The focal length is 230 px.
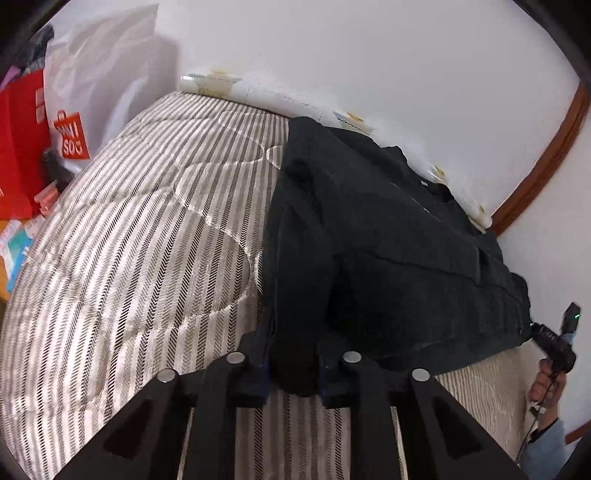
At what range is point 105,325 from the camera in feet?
0.28

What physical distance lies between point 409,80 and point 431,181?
22.2cm

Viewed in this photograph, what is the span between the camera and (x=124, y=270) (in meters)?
0.10

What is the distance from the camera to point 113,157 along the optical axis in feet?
0.48

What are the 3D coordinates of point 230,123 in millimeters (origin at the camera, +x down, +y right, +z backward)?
(-167, -78, -248)

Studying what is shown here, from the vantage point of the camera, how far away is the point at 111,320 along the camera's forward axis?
87 millimetres

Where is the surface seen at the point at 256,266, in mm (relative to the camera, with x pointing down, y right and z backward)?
(7, -23, -142)

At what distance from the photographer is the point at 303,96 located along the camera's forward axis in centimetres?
31.9

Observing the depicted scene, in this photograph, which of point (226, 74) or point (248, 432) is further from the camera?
point (226, 74)

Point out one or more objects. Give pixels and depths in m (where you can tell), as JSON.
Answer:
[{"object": "red bag", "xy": [20, 144]}, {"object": "striped bed cover", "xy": [140, 229], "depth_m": 0.124}, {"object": "black sweatshirt", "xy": [388, 236]}, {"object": "white shopping bag", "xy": [96, 92]}]

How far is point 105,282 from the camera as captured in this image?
0.10 meters

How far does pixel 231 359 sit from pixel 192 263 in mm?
71

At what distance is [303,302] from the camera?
111 millimetres

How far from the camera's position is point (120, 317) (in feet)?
0.29

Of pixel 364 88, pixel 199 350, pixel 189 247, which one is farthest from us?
pixel 364 88

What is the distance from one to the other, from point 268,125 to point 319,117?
0.335 ft

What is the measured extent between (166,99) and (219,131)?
5.32 inches

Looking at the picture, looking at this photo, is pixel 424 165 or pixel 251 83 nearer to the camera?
pixel 251 83
